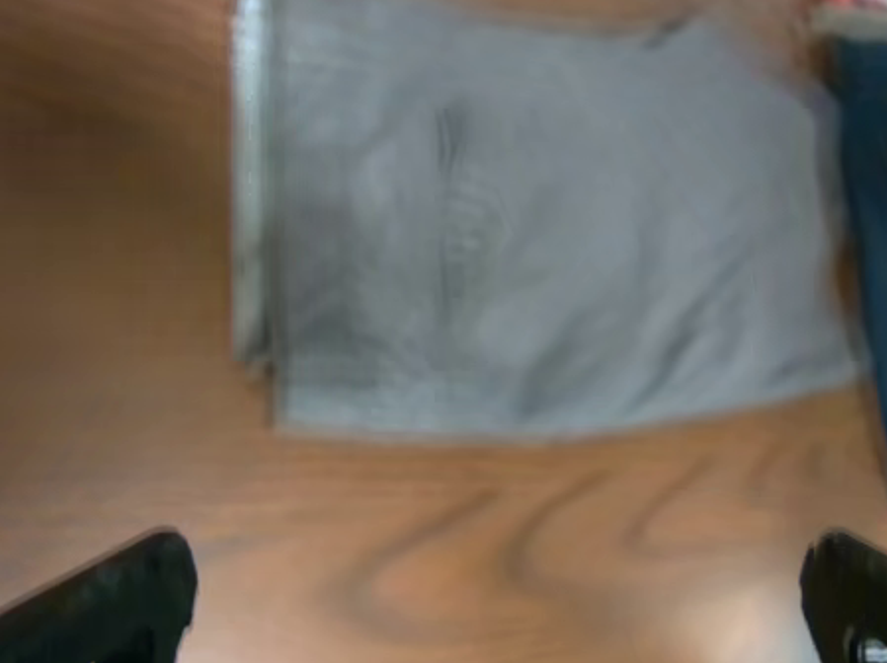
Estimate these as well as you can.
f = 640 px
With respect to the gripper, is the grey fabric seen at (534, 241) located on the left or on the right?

Right.

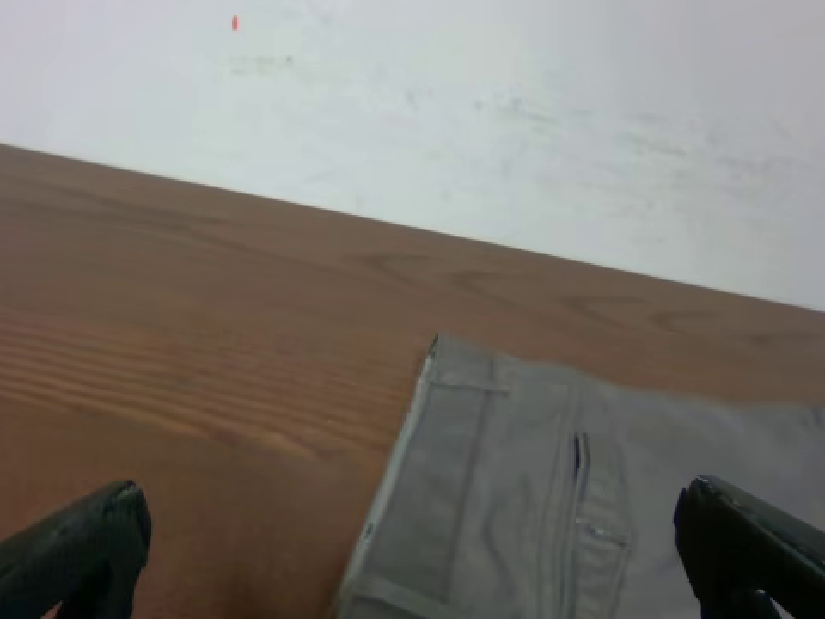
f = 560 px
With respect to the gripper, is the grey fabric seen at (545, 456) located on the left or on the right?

Right.

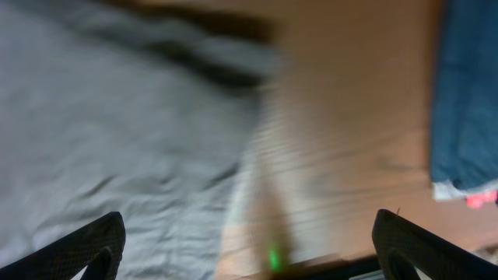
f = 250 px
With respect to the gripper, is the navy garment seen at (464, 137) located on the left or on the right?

Right.

